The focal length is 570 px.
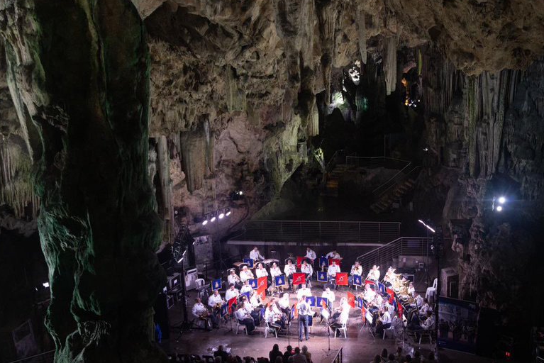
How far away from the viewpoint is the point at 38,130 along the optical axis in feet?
17.7

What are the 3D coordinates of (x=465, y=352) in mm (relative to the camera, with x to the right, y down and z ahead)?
(4541, 4020, 12782)

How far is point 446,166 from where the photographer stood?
21.2 m

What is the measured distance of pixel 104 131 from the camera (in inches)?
207

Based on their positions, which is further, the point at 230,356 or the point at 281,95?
the point at 281,95

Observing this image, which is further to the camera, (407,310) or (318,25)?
(407,310)

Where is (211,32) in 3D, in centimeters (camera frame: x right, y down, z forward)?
(-113, -281, 1120)

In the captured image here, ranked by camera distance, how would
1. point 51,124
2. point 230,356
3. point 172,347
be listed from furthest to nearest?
point 172,347, point 230,356, point 51,124

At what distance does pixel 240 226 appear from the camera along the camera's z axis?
2145cm

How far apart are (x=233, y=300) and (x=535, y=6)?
35.4ft

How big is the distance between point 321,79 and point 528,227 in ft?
27.1

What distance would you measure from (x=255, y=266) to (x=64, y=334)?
39.5 feet

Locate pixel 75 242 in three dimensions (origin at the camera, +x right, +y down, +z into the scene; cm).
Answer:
(-177, 56, 534)

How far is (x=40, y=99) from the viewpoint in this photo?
17.3ft

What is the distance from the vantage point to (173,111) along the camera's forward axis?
13.5 meters

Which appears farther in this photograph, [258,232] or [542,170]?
[258,232]

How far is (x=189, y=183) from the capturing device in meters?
16.8

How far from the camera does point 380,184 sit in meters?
24.1

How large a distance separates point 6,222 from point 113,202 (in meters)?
10.0

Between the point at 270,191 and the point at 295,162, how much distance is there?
1.89 m

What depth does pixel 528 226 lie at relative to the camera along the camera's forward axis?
1658 centimetres

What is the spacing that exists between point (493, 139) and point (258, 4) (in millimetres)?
9870

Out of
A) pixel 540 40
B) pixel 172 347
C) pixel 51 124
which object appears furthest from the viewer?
pixel 172 347
